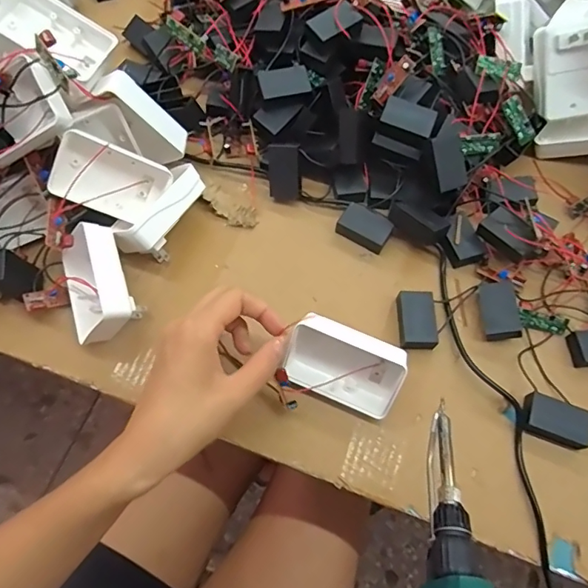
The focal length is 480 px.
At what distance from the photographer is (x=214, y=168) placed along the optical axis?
1.574ft

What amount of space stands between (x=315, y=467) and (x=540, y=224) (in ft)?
0.920

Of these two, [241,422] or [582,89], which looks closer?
[241,422]

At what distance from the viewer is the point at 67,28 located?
40.1cm

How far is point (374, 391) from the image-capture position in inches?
15.36

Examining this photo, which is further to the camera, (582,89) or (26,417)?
(26,417)

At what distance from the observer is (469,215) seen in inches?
18.10

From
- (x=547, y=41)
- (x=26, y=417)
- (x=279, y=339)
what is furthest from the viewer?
(x=26, y=417)

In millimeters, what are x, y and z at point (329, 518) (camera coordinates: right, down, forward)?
(36, 226, 488)

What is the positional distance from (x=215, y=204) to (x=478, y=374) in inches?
11.08

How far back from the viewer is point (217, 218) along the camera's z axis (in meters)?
0.464

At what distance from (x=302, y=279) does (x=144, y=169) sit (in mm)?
171

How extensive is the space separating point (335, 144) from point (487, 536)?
347mm

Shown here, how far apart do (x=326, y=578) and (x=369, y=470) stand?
0.140 metres

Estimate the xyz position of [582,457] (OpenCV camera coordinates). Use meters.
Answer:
(0.227, 0.128, 0.381)

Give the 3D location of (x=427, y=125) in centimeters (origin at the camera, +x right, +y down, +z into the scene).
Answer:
(12.2, -15.4, 44.3)

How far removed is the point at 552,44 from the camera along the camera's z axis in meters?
0.451

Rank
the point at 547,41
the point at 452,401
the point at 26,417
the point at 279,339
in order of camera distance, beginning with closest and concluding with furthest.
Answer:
the point at 279,339 → the point at 452,401 → the point at 547,41 → the point at 26,417

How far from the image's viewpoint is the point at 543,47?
45.5cm

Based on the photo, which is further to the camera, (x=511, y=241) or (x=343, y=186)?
(x=343, y=186)

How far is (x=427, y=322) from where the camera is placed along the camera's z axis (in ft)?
1.343

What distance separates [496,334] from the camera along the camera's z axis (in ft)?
1.342
